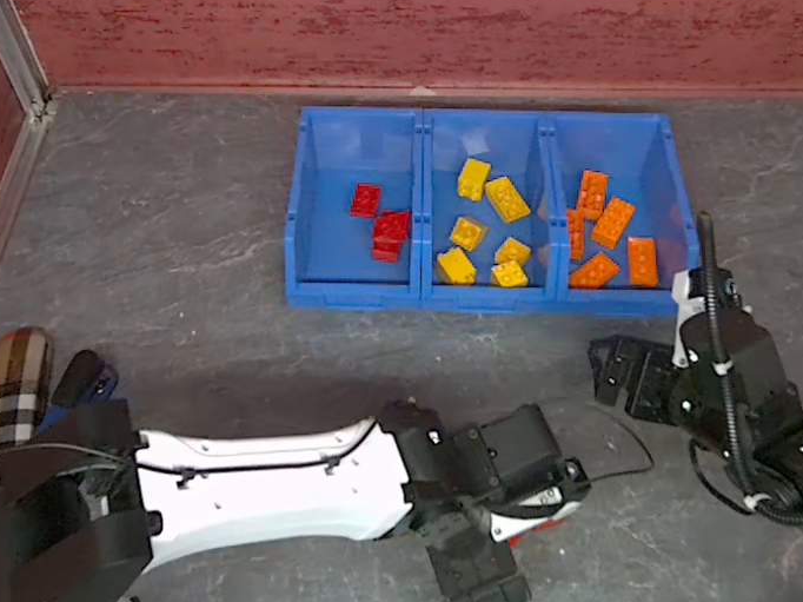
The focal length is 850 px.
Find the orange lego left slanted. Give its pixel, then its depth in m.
(599, 270), 1.041 m
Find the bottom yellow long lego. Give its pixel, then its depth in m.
(506, 199), 1.099 m
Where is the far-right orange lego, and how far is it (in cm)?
(592, 192), 110.6 cm
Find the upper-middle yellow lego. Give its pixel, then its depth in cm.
(473, 173), 112.1 cm
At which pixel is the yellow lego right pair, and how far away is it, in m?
(465, 232), 1.069 m
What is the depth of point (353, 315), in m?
1.01
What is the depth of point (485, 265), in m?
1.02
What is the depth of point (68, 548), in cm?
43.1
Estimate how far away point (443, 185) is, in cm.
111.2
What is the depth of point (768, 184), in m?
1.14
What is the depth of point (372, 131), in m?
1.17
